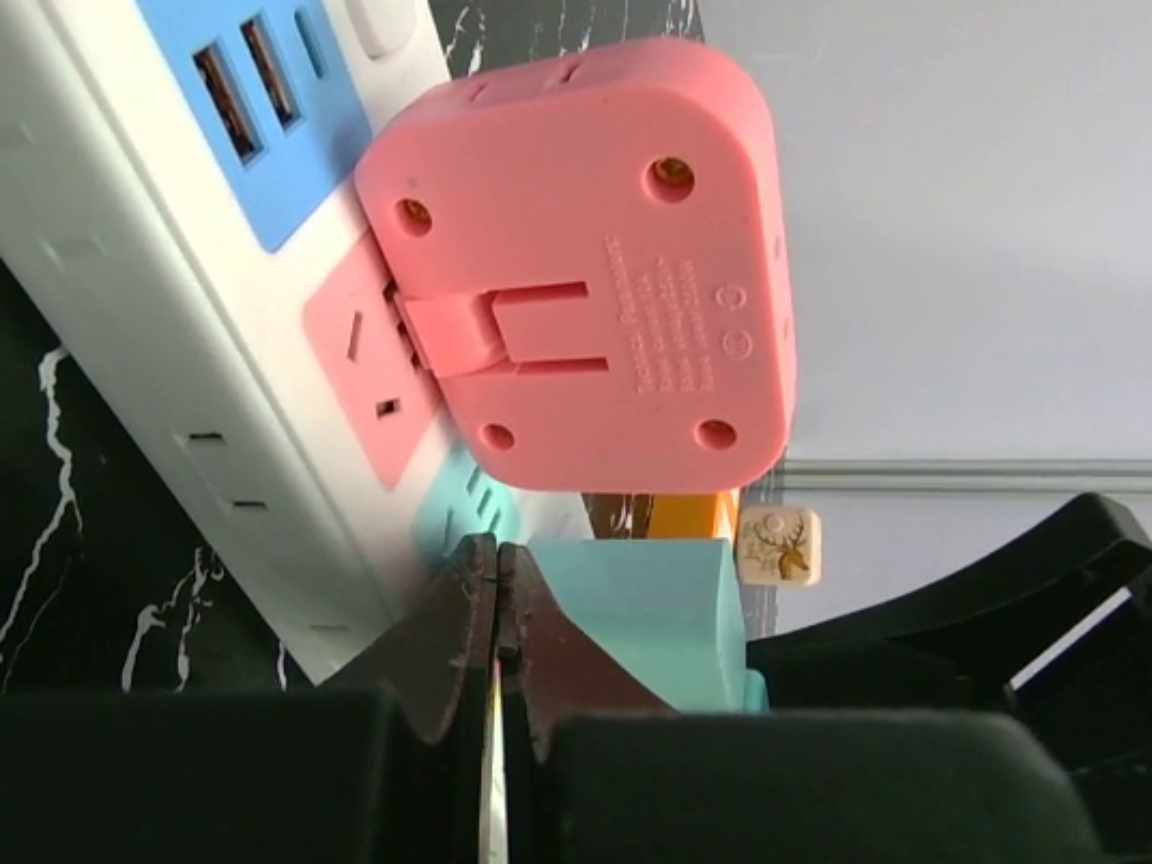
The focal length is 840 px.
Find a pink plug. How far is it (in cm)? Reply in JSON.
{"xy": [577, 218], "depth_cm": 10.7}
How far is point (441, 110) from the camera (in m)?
0.106
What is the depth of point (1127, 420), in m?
0.789
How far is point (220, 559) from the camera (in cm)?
13.9
